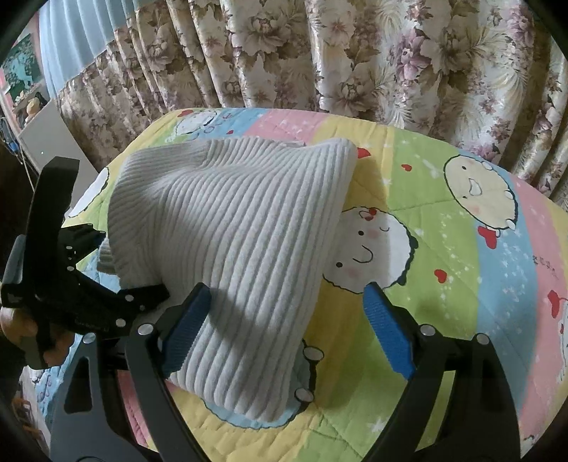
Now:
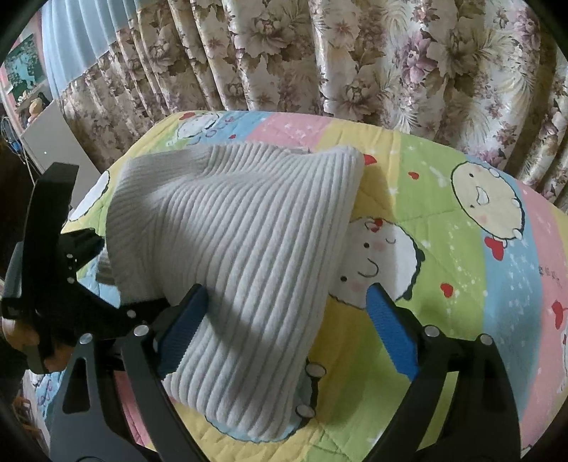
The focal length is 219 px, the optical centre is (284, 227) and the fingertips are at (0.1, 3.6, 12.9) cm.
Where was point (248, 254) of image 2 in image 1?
[244, 237]
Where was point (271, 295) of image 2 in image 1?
[266, 273]
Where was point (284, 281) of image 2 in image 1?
[278, 260]
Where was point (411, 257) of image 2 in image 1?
[404, 244]
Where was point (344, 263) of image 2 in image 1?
[340, 250]
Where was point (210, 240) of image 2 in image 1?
[208, 225]
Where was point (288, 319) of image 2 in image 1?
[283, 297]
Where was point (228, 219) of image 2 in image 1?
[225, 205]
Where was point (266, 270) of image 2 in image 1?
[261, 250]
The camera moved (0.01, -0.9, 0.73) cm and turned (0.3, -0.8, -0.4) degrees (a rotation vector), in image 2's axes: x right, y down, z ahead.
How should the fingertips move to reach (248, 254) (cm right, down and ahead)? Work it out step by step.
In image 1: (244, 237)
Lens distortion: small
Without the rotation = (244, 237) rotated by (-0.3, 0.8, 0.4) degrees = (247, 238)
Disparity in y = 238 − 254 = -16 px
Pixels from centre = 238 − 227 = 11 px
Depth = (focal length × move down − pixels from centre × move ahead) ÷ disparity = (219 × (-0.9) − 11 × 0.73) ÷ (-16) = (-197.1 − 8.03) ÷ (-16) = -205.13 ÷ (-16) = 12.8 cm
Right of the camera = (x − centre x) × depth ÷ focal length = (248 − 284) × 12.8 ÷ 219 = -2.1 cm
Down from the camera = (y − centre y) × depth ÷ focal length = (254 − 227) × 12.8 ÷ 219 = 1.6 cm
Offset = (right, down, depth) − fingertips = (-2.1, 1.6, 12.8) − (0.1, 3.6, 12.9) = (-2.2, -2.0, -0.1) cm
Between the fingers? no
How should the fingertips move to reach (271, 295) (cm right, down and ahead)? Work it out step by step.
In image 1: (266, 273)
Lens distortion: small
Without the rotation = (266, 273) rotated by (-0.3, 0.8, 0.4) degrees = (269, 274)
Disparity in y = 274 − 295 = -21 px
Pixels from centre = 274 − 227 = 47 px
Depth = (focal length × move down − pixels from centre × move ahead) ÷ disparity = (219 × (-0.9) − 47 × 0.73) ÷ (-21) = (-197.1 − 34.31) ÷ (-21) = -231.41 ÷ (-21) = 11.0 cm
Right of the camera = (x − centre x) × depth ÷ focal length = (271 − 284) × 11.0 ÷ 219 = -0.7 cm
Down from the camera = (y − centre y) × depth ÷ focal length = (295 − 227) × 11.0 ÷ 219 = 3.4 cm
Offset = (right, down, depth) − fingertips = (-0.7, 3.4, 11.0) − (0.1, 3.6, 12.9) = (-0.8, -0.2, -1.9) cm
Between the fingers? yes
